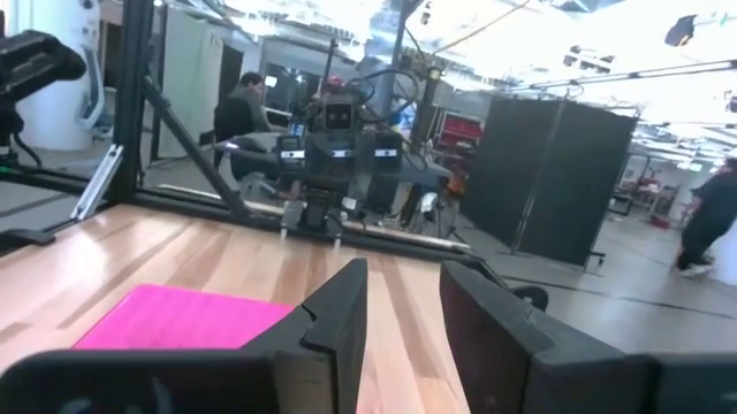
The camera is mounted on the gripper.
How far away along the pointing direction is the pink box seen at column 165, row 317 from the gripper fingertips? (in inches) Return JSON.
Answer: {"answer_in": 6.3}
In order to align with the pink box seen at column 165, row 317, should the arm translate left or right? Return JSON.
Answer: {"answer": "left"}
